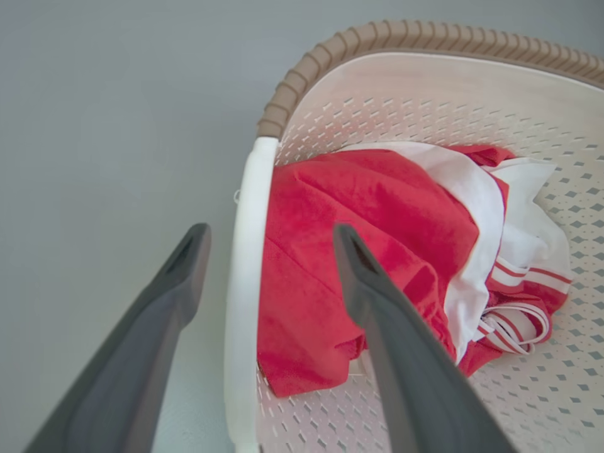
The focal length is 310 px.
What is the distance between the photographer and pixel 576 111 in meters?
0.174

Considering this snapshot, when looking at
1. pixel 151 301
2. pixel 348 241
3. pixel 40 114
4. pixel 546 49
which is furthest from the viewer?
pixel 40 114

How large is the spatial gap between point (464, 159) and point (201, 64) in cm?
20.5

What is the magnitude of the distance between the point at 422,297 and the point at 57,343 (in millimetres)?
253

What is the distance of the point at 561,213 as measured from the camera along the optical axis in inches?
9.15

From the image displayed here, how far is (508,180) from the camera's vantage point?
0.219 metres

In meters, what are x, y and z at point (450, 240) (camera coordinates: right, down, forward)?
(0.080, 0.007, 0.177)

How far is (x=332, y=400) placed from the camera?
19.1 centimetres

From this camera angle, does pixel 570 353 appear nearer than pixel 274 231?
No

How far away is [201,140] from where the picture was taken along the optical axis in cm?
23.9

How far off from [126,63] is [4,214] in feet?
0.491

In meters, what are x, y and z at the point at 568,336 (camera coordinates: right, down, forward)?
(0.179, 0.074, 0.225)

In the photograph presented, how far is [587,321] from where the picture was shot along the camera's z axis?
217 mm

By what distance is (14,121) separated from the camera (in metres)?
0.198

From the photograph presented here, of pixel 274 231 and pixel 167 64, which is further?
pixel 167 64

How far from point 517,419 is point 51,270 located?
33.0 cm

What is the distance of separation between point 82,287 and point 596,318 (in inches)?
13.98

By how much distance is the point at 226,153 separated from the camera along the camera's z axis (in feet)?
0.788

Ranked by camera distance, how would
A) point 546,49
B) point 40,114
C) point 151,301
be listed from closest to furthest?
1. point 151,301
2. point 546,49
3. point 40,114

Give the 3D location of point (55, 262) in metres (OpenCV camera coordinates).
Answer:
(-0.189, 0.028, 0.212)

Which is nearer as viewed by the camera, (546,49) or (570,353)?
(546,49)

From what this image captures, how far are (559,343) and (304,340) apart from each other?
0.636ft

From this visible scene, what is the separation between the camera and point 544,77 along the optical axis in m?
0.156
